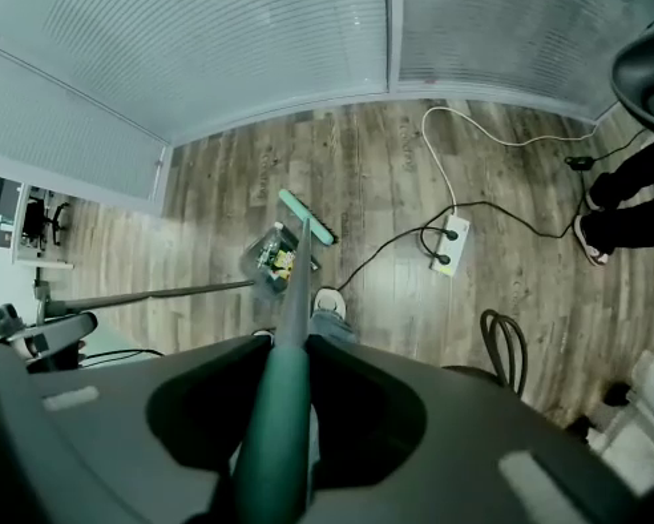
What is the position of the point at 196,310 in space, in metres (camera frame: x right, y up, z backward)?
(-0.623, -0.250, -0.838)

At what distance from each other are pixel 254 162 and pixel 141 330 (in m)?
1.231

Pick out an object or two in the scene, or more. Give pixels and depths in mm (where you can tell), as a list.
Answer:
- green broom handle (283,399)
- coiled black cable (503,339)
- white power strip (448,242): 637 mm

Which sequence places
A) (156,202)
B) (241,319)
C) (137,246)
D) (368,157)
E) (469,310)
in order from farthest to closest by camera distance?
(137,246), (156,202), (241,319), (368,157), (469,310)

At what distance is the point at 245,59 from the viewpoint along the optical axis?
1.577 feet

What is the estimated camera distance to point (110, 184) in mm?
588

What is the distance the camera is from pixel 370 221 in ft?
2.354

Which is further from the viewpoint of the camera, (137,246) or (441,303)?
(137,246)

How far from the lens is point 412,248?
691 millimetres

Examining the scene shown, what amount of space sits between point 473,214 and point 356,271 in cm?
47.8

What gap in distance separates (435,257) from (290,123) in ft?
2.683

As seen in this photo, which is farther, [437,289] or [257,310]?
[257,310]

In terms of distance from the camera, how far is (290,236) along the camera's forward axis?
0.760 m

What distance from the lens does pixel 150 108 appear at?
0.572m

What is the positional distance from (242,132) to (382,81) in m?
0.696

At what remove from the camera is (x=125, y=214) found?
991mm

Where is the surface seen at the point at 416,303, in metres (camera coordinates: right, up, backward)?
(0.312, -0.146, -0.684)

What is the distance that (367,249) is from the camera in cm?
71.7
